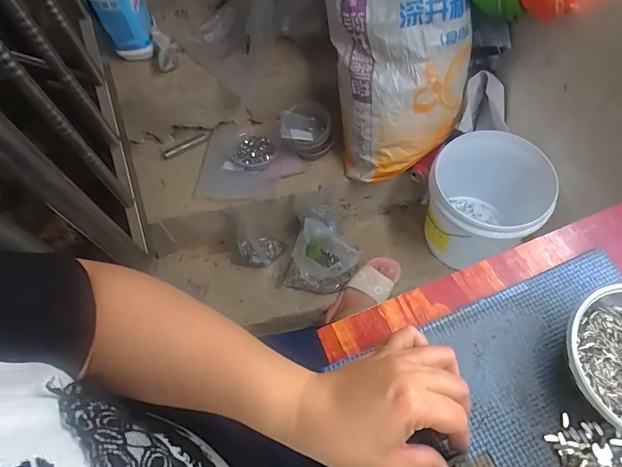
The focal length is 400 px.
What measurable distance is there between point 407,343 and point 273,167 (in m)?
0.798

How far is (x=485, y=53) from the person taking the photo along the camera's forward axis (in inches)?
36.93

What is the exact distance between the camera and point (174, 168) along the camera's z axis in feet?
3.674

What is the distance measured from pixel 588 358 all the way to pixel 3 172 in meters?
0.707

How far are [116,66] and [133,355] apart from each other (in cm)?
100.8

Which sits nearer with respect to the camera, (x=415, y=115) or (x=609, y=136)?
(x=609, y=136)

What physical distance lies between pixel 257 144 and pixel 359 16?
1.401ft

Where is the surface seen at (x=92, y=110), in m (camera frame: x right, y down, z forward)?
(-0.452, -0.256, 0.859)

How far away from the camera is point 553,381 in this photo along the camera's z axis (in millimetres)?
307

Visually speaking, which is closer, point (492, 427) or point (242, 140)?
point (492, 427)

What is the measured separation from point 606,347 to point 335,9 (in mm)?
787

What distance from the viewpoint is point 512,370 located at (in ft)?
1.032

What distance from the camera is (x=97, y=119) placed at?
87.5 centimetres

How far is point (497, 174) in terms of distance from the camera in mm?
1039

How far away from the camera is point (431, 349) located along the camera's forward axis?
0.289 metres

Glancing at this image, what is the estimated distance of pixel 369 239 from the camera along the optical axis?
3.655 ft

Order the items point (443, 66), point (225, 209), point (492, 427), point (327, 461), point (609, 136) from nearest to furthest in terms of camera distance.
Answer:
1. point (327, 461)
2. point (492, 427)
3. point (609, 136)
4. point (443, 66)
5. point (225, 209)

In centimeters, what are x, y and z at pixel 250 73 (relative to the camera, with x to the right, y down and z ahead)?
(-15.7, -41.9, 105.3)

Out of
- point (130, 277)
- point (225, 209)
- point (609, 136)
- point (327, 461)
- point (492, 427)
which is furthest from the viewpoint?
point (225, 209)

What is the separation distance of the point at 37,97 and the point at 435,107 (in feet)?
2.434

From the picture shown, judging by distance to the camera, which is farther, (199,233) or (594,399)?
(199,233)

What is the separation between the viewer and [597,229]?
0.381 meters

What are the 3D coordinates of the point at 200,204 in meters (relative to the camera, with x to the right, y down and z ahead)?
(-0.279, -0.075, 1.038)
